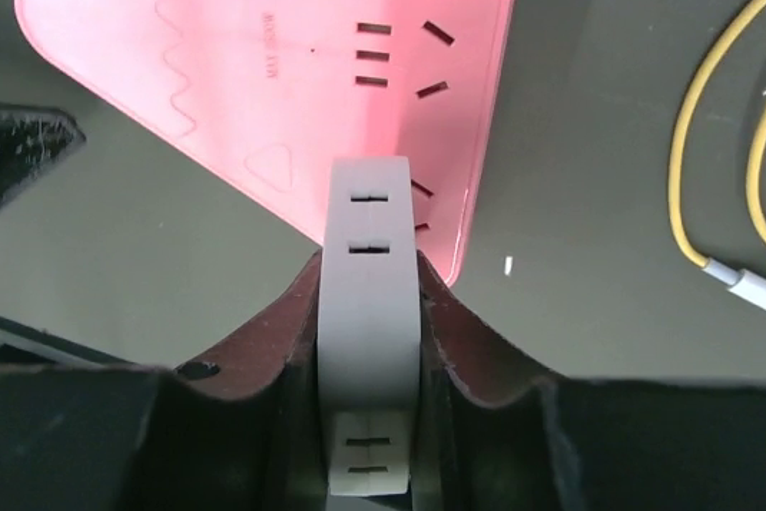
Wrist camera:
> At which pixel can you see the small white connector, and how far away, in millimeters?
<763, 294>, 163mm
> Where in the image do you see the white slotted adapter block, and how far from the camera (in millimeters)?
<370, 308>, 95mm
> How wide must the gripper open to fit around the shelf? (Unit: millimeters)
Not in this picture.
